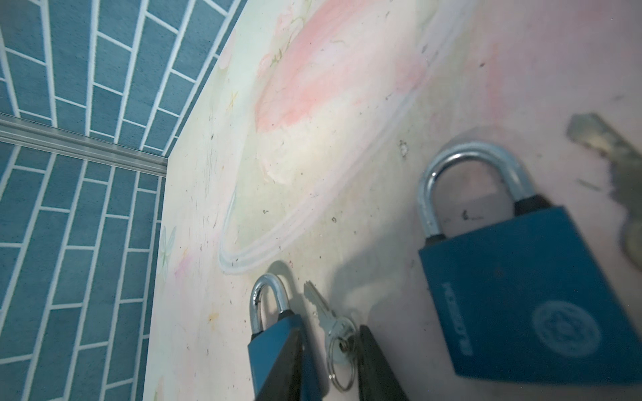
**Please say if the padlock at [267, 343] is on the left or right of the tool.**
left

**Determine whether the silver key at [328, 321] is within 4 centimetres of the end-effector fingertips. True or false?**
true

**Homework: in the wrist camera image, how far above or below the gripper axis is the padlock at [267, 343] in cm? Round it. Don't use digits.**
two centimetres down

**The padlock at [267, 343] is how far from the camera in cm? Round it. Don't use digits.**
eleven centimetres

